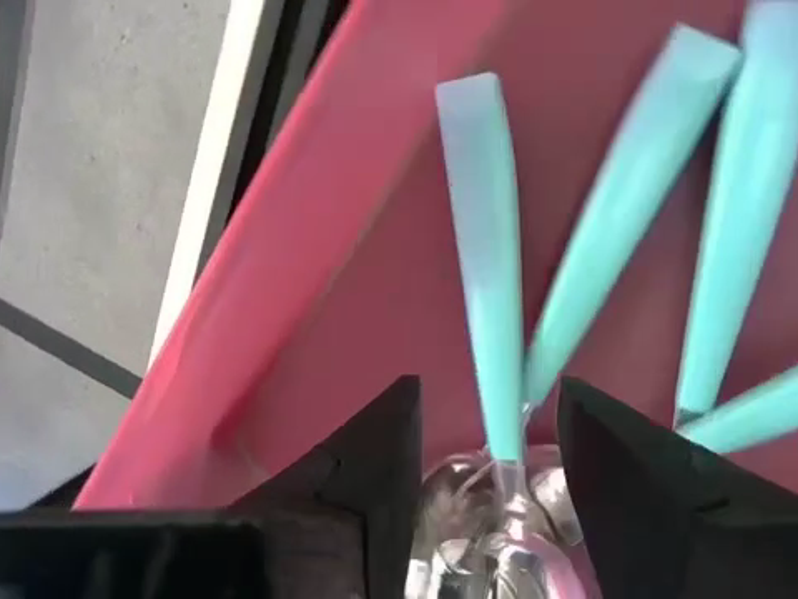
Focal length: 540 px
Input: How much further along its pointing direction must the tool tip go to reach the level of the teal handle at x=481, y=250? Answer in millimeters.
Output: 55 mm along the approach axis.
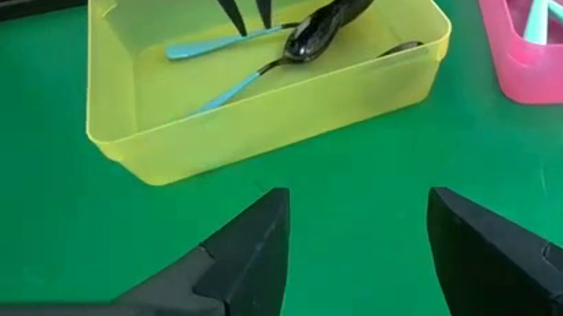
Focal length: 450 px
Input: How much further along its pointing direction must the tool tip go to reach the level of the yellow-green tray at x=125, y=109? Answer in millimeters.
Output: 242 mm along the approach axis.
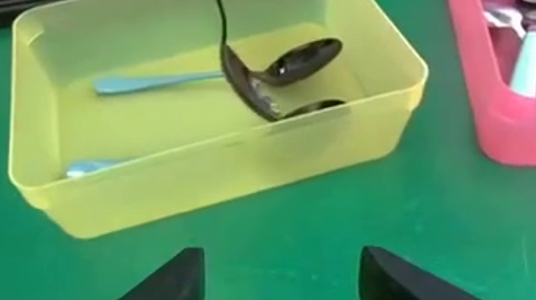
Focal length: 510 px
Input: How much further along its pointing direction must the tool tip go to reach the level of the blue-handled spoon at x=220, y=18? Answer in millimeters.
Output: 343 mm along the approach axis.
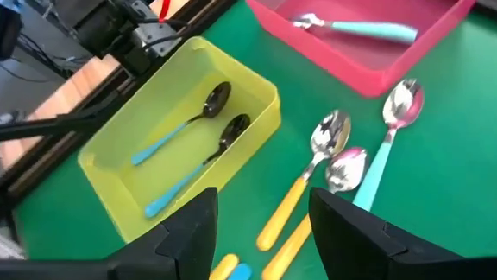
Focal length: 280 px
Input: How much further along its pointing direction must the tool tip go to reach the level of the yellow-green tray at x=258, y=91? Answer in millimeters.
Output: 291 mm along the approach axis.
